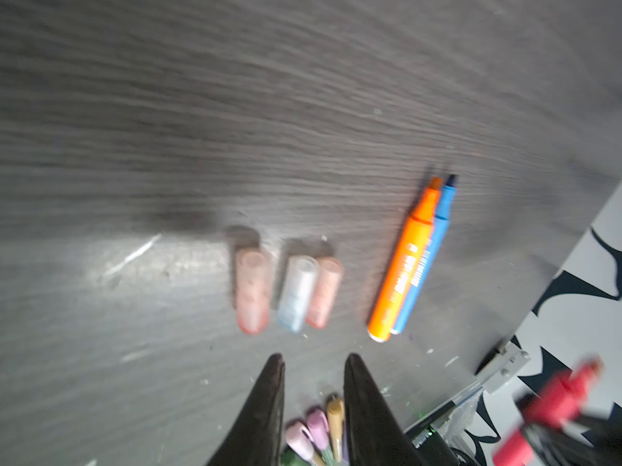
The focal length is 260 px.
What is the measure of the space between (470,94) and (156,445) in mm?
256

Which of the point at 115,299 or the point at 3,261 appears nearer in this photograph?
the point at 3,261

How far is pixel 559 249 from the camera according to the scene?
424mm

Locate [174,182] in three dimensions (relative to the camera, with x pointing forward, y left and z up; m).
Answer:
(0.090, 0.047, 0.017)

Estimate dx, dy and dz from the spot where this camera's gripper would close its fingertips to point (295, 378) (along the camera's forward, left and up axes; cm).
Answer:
(9.7, 1.1, -5.2)

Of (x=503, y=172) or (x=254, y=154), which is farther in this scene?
(x=503, y=172)

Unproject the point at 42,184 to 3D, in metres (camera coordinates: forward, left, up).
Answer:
(0.073, 0.076, 0.013)

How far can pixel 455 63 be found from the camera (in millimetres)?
127

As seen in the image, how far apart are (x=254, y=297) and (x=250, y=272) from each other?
1.2 centimetres

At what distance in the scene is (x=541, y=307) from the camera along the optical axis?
23.01 inches

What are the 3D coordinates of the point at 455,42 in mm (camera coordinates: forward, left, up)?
(121, -69, 85)

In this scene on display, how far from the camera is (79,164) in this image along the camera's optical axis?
7.5 cm

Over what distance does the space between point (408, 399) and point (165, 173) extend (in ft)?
1.39

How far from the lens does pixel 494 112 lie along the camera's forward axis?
0.16m

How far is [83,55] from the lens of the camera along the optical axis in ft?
0.21

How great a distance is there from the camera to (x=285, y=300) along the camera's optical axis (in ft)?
0.43

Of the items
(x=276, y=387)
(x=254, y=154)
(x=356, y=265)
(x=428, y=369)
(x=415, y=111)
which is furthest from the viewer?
(x=428, y=369)

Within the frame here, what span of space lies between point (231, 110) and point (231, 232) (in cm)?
4.6

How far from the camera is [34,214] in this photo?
0.07m

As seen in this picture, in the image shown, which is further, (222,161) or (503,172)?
(503,172)

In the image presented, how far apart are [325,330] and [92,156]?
0.512 feet

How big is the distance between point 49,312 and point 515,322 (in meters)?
0.66

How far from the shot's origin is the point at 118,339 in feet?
0.35

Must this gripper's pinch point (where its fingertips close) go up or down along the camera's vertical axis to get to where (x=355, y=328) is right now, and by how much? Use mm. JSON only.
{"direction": "down", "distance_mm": 21}

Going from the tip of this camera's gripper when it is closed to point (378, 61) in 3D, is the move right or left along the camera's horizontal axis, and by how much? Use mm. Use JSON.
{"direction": "right", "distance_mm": 28}

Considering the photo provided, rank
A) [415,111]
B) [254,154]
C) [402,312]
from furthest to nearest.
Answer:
[402,312], [415,111], [254,154]

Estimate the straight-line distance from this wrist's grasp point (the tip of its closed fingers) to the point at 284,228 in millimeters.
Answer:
58
